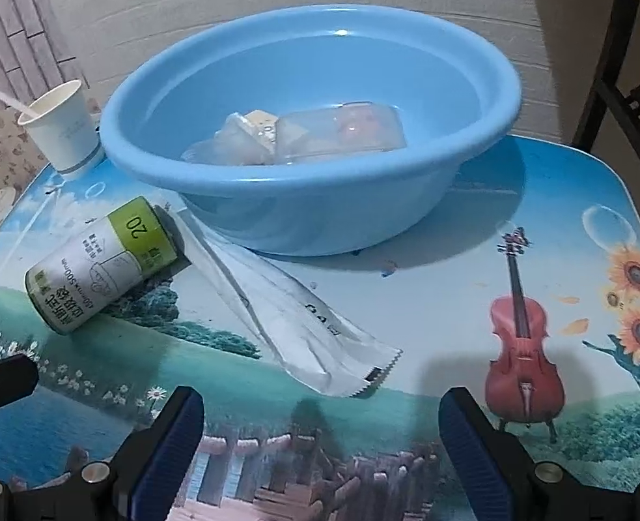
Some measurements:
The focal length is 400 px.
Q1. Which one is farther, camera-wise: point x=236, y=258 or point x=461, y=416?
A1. point x=236, y=258

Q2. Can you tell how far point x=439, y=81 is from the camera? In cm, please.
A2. 26.7 centimeters

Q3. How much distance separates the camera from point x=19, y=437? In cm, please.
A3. 17.6 centimeters

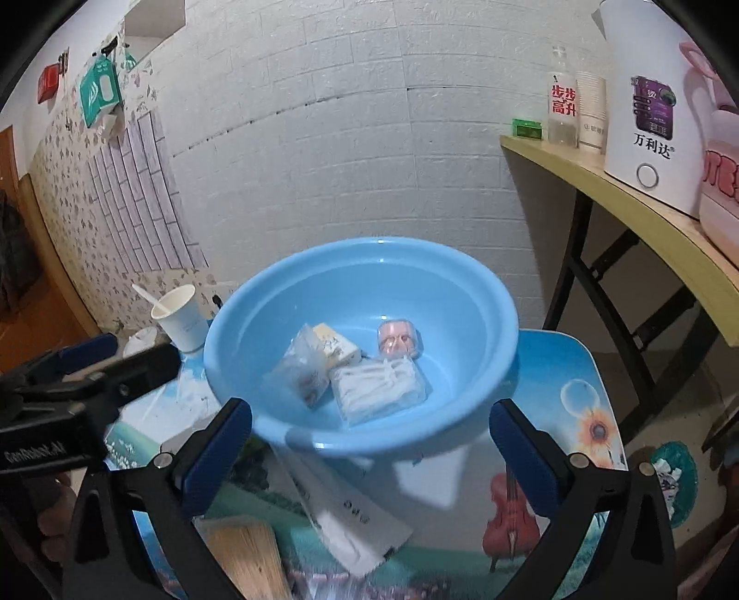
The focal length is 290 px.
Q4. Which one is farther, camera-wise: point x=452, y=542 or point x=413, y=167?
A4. point x=413, y=167

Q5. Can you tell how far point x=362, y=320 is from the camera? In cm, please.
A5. 33.3 centimeters

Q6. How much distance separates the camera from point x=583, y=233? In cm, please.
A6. 44.3 centimeters

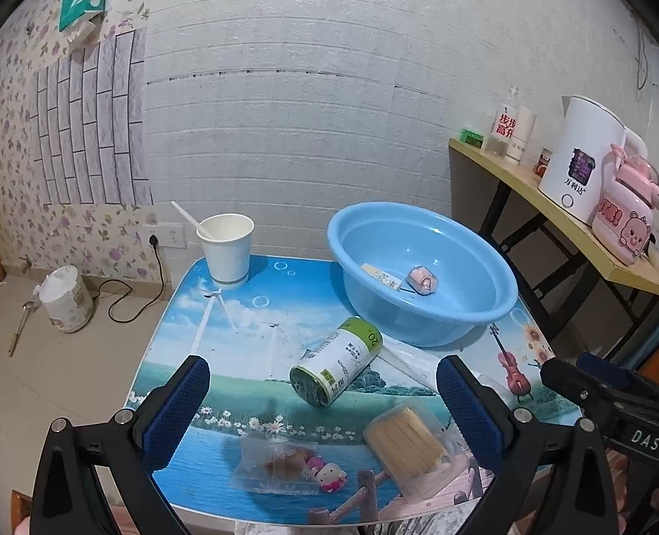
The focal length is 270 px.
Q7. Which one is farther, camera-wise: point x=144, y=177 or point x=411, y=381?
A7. point x=144, y=177

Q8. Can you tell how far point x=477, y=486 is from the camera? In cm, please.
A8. 16.8 centimeters

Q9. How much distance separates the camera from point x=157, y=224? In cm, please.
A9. 77.9 centimeters

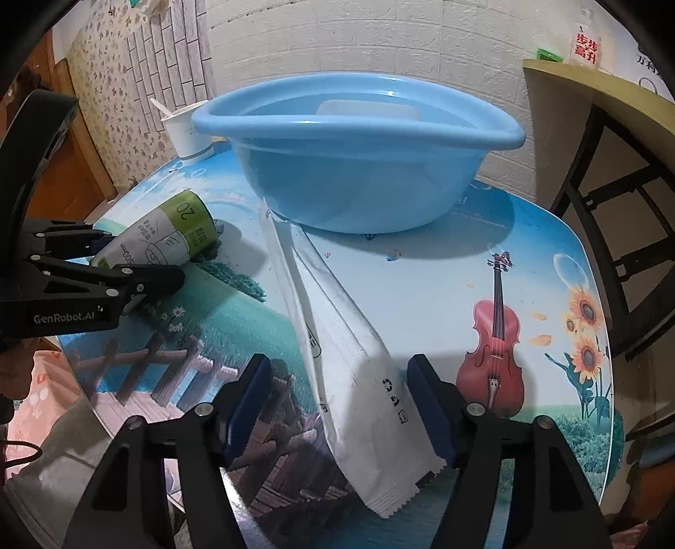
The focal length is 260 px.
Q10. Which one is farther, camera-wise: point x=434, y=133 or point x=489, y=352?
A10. point x=489, y=352

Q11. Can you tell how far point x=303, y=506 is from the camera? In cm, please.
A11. 8.3 centimeters

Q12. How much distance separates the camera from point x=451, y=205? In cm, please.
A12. 16.8 centimeters

